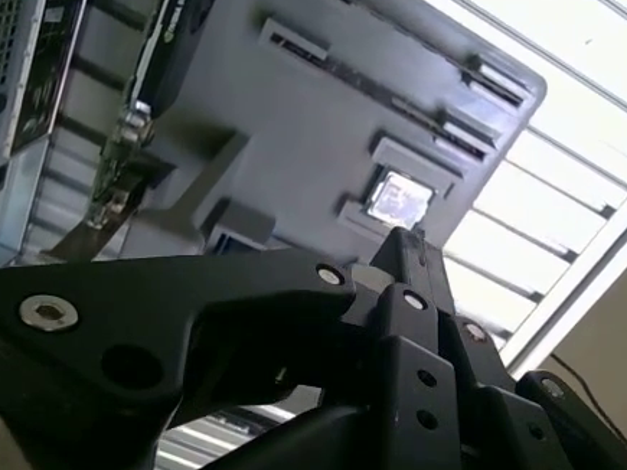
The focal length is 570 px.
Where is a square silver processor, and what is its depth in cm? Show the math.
Location: (398, 202)
Opposite edges: (375, 190), (425, 213)
Span in the image = √((425 - 375)² + (213 - 190)²) = 55 px
Physical span ≈ 3.5 cm
Distance = focal length · physical span / span in the image = 570 · 3.5 / 55 = 36.3 cm
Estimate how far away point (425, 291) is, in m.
0.13
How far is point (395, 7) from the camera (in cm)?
31.0
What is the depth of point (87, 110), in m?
0.35
